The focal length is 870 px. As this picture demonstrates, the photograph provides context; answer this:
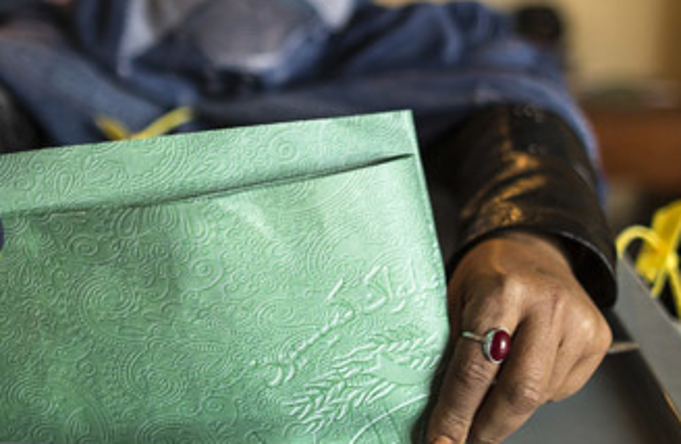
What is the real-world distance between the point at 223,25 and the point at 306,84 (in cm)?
13

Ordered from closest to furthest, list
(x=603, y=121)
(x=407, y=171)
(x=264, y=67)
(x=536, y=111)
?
(x=407, y=171), (x=536, y=111), (x=264, y=67), (x=603, y=121)

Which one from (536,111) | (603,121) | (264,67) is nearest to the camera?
(536,111)

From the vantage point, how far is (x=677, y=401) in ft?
1.74

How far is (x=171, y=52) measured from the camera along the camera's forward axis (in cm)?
100

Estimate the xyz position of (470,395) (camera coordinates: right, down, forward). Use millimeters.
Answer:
(71, 94, 489)

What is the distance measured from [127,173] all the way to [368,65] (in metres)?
0.59

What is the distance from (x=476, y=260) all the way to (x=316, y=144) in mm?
174

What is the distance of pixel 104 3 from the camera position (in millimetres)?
1032

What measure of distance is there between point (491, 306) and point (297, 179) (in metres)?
0.15

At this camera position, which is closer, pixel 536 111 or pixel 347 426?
pixel 347 426

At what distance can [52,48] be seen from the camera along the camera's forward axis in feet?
3.27

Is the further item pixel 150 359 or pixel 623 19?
pixel 623 19

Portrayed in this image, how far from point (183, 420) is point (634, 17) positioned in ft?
9.08

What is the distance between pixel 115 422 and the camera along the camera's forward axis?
0.50m

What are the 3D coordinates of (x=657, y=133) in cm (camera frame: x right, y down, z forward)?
(92, -26, 254)

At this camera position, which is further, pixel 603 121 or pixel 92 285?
pixel 603 121

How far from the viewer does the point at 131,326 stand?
1.55ft

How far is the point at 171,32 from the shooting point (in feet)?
3.27

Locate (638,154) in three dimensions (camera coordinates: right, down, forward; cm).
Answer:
(87, -20, 254)

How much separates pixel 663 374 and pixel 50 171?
39 cm

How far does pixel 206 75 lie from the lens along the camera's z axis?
3.29 ft

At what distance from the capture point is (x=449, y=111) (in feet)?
2.98
